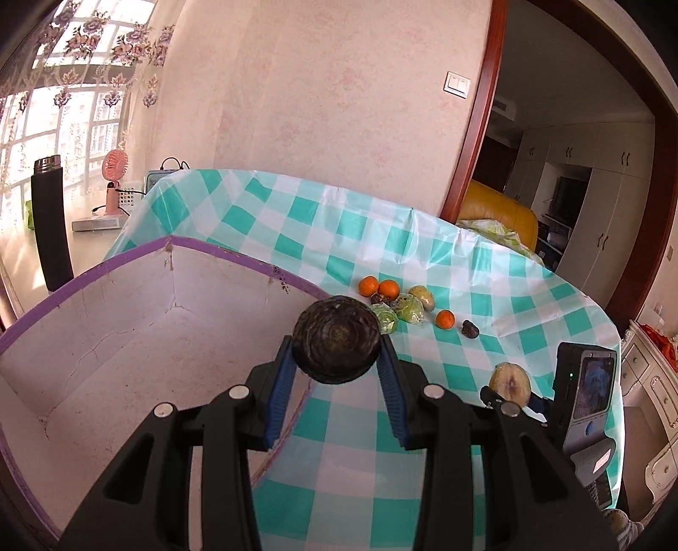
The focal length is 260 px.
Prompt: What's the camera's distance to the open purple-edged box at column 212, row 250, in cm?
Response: About 30.0 cm

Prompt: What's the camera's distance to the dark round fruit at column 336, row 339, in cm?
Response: About 10.9 cm

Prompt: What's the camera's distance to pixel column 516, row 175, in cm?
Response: About 316.9 cm

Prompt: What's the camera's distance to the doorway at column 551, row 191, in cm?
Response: About 241.6 cm

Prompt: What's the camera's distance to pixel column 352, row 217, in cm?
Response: About 57.2 cm

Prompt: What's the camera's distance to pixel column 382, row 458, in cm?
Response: About 22.9 cm

